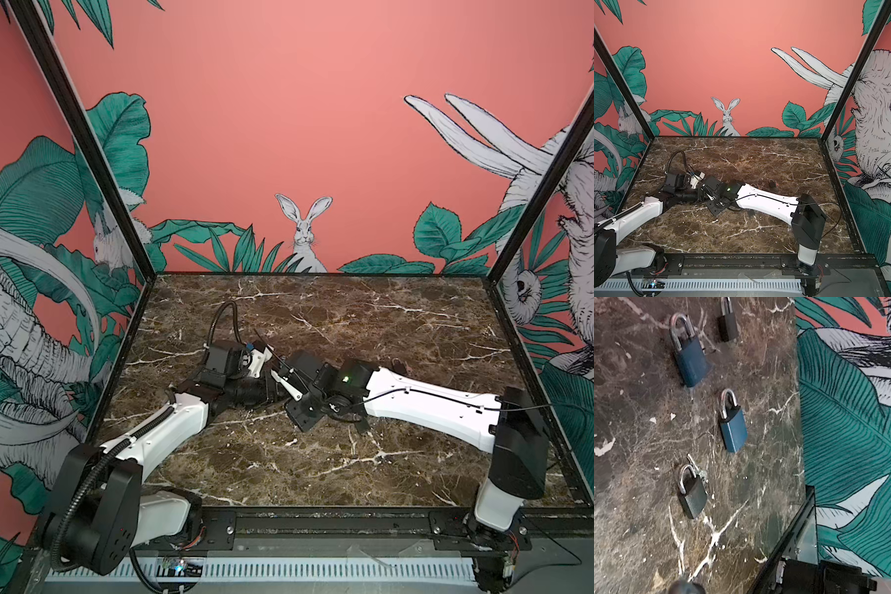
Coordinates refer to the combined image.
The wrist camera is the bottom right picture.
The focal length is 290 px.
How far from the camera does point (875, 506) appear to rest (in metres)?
0.761

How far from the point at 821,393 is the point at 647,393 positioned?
575mm

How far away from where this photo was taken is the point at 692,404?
11.96 inches

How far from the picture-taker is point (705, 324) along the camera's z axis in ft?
1.080

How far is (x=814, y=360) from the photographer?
74.0 cm

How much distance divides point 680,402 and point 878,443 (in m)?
0.565

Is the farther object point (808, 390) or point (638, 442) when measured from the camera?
point (808, 390)

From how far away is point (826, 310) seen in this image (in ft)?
2.319

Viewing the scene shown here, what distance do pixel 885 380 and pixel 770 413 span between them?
311 millimetres

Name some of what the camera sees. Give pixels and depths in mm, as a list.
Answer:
- grey padlock (693, 497): 286 mm
- small key (691, 461): 300 mm

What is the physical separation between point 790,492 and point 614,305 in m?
0.494

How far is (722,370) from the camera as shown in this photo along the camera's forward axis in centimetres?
36.4

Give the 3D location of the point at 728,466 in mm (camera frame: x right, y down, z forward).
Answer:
(-21, 25, 380)

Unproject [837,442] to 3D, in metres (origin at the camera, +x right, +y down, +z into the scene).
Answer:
(0.215, -0.007, 0.759)

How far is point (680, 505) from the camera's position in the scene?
285 mm

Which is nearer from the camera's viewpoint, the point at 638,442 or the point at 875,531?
the point at 638,442

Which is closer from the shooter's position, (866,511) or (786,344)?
(786,344)

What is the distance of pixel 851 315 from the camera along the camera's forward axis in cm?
69.3
